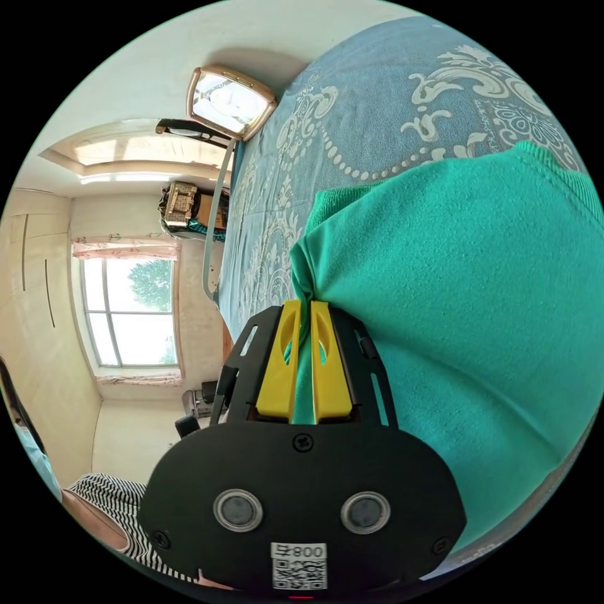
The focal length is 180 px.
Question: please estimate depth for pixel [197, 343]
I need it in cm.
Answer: 338.3 centimetres.

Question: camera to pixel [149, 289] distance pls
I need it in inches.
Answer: 104.5 inches.

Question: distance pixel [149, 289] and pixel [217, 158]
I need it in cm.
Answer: 279.0 centimetres.

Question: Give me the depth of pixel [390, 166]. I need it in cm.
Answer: 14.5 centimetres.

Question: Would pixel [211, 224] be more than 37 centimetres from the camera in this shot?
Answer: Yes.

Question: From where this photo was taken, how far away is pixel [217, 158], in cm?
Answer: 129.9 centimetres.

